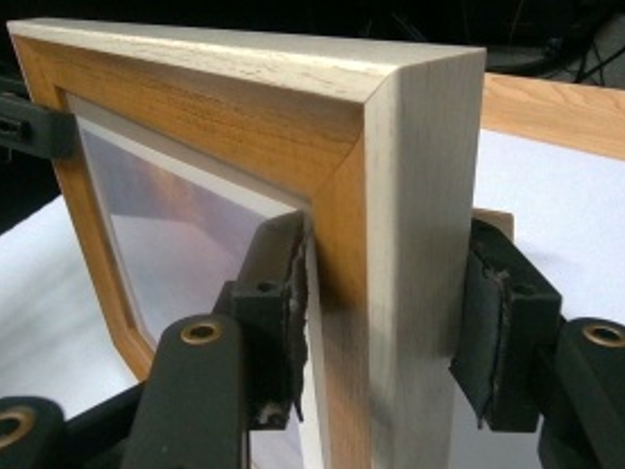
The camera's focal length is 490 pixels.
Find the depth of the spot at pixel <612, 182>. Tell me briefly. Looks like 11.1 in.
Estimate, in the real 3D scene, the distance from the spot at pixel <560, 377> to the spot at pixel <553, 370>. Tell me briefly. Approximately 0.1 in.
If I'm looking through this camera, how far away is the spot at pixel <37, 227>? Tell me briefly. Around 20.2 in.
Between the spot at pixel <103, 325> and the spot at pixel <553, 370>, what's closest to the camera? Tell me briefly. Looks like the spot at pixel <553, 370>.
